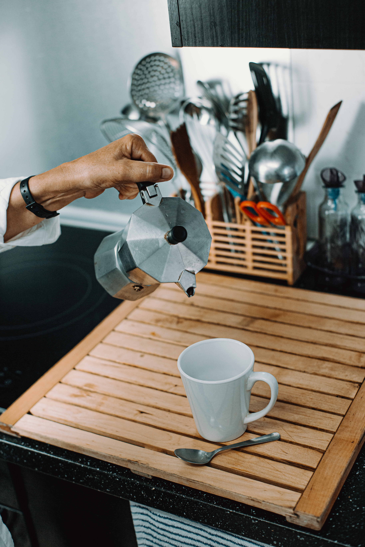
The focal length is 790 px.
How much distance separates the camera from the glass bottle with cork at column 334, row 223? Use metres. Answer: 1.33 m or so.
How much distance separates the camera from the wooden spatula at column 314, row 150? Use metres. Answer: Estimated at 1.27 m.
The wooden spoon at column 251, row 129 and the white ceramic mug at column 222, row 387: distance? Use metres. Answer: It's about 0.54 m.
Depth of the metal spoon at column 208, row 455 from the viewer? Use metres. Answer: Looks like 0.99 m.
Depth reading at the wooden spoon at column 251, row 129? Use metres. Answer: Around 1.34 m.
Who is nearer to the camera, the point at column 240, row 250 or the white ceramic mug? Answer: Going with the white ceramic mug.
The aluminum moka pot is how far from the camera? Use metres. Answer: About 0.96 m.
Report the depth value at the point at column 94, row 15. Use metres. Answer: I'd estimate 1.52 m.
